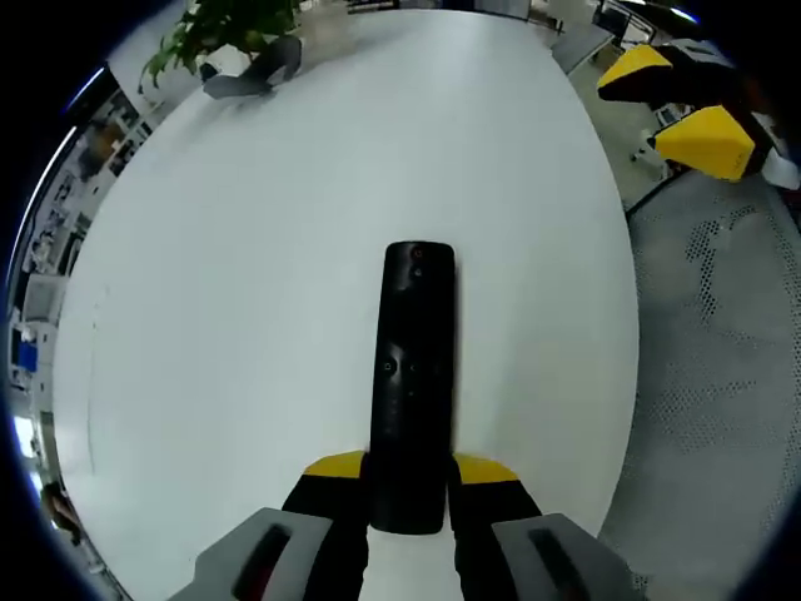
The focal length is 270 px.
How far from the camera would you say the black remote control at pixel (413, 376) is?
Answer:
11.0 centimeters from the camera.
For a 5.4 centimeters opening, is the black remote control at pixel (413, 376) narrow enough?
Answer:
yes
